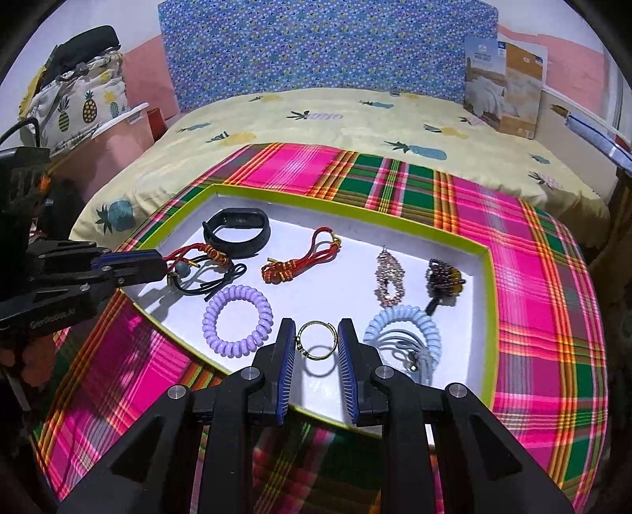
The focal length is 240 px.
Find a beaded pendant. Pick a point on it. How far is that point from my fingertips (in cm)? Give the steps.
Where the fingertips would meet: at (316, 332), depth ≈ 12.9 cm
Beaded pendant: at (389, 272), depth ≈ 18.4 cm
Forward = object depth - fingertip depth = 18.4 - 12.9 = 5.5 cm
Right of the fingertips ≈ 5.8 cm
Down from the fingertips ≈ -3.1 cm
Total distance = √(forward² + right² + down²) = √(5.5² + 5.8² + (-3.1)²) = 8.6 cm
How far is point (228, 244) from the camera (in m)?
0.196
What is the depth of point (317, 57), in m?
0.927
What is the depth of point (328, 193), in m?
0.268
